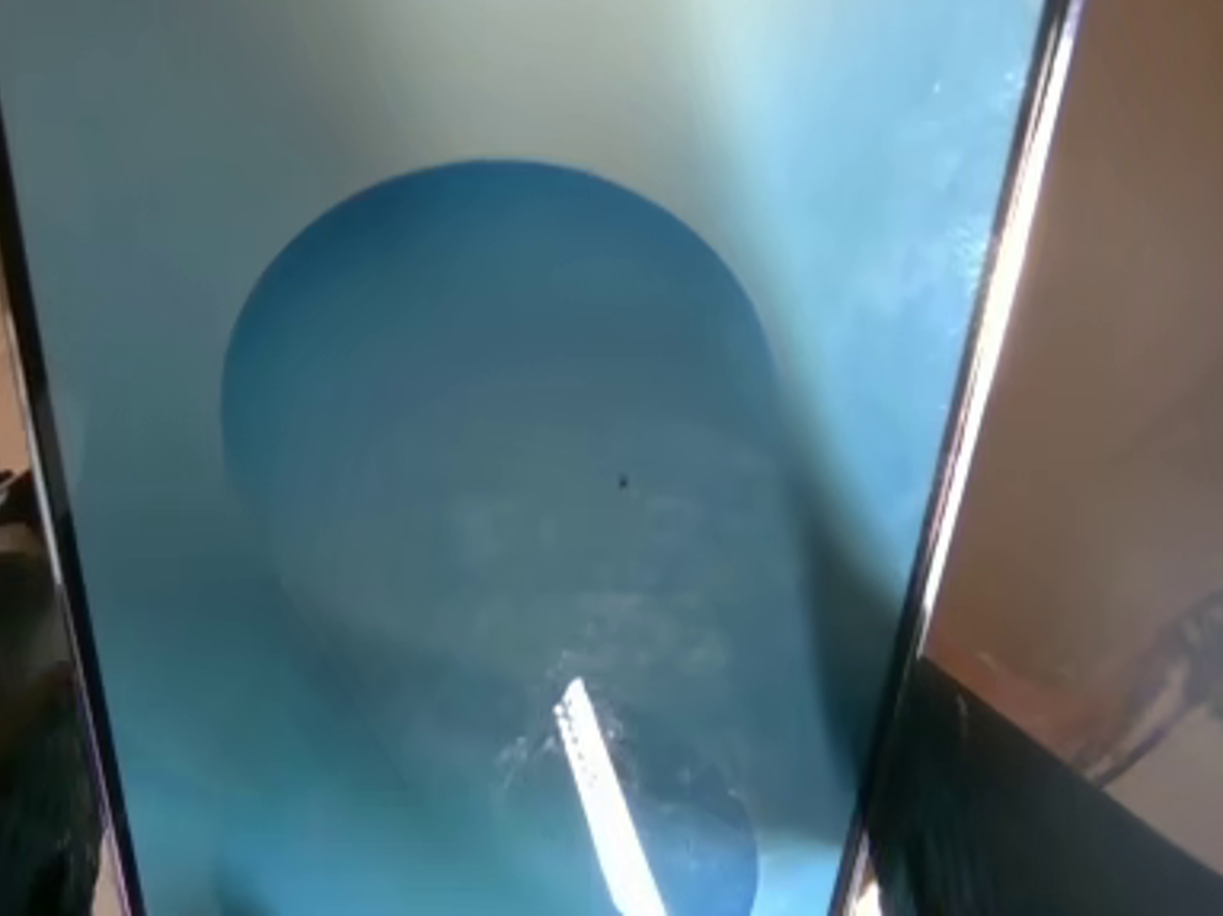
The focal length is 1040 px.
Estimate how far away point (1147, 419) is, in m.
0.803
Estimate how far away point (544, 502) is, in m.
0.085
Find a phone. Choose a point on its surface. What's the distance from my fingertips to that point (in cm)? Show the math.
Where the fingertips would meet: pixel (476, 711), depth: about 9.5 cm
Phone: pixel (518, 75), depth: about 7.4 cm
Ahead = object depth - fingertip depth = 7.4 - 9.5 = -2.1 cm
Right of the fingertips: about 0.3 cm
Down from the fingertips: about -5.3 cm
Straight-line distance = sqrt(ahead^2 + right^2 + down^2) = sqrt((-2.1)^2 + 0.3^2 + (-5.3)^2) = 5.7 cm
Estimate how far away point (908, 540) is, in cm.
8.5
